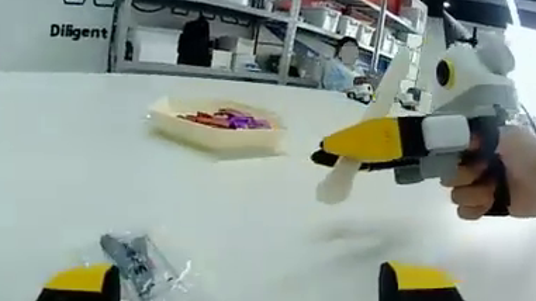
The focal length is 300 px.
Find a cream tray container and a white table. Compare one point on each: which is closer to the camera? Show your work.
Cream tray container: at (217, 130), depth ≈ 34.6 cm
White table: at (2, 193), depth ≈ 18.2 cm
Depths: 18.2 < 34.6
Closer to the camera: white table
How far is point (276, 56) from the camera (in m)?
3.123
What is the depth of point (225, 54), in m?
2.612
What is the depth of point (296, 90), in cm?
125.1
